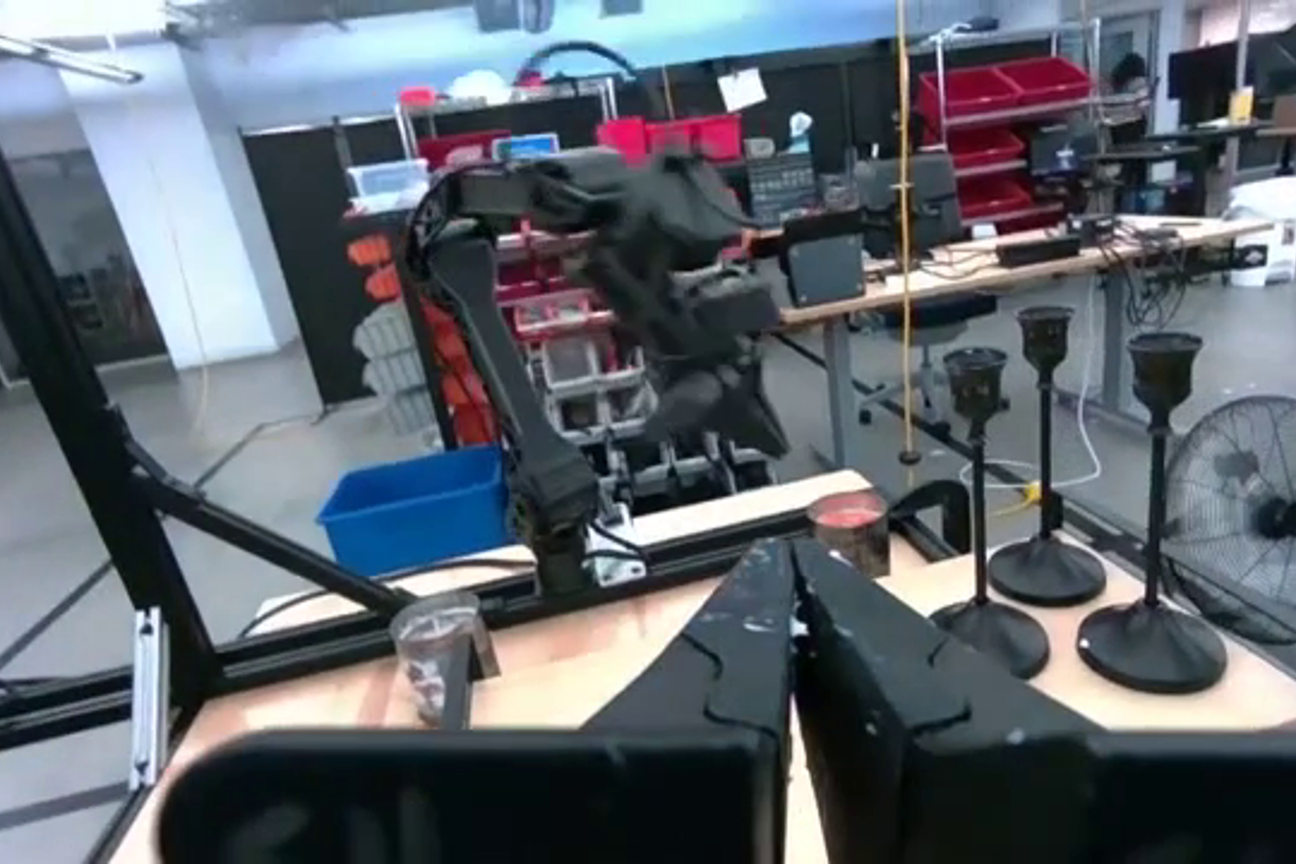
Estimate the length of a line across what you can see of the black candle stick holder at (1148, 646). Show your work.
Real size ~ 17.4 cm
Edges: (1152, 334), (1152, 692)
Size in the image = 692 - 334 = 358 px
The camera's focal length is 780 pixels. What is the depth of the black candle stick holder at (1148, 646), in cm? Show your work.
Distance = focal length * real size / size in the image = 780 * 17.4 / 358 = 37.9 cm
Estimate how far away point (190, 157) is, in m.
4.750
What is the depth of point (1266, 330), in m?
3.886
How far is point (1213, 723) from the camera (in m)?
0.358
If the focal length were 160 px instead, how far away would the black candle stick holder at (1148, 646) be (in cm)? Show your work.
Distance = focal length * real size / size in the image = 160 * 17.4 / 358 = 7.8 cm
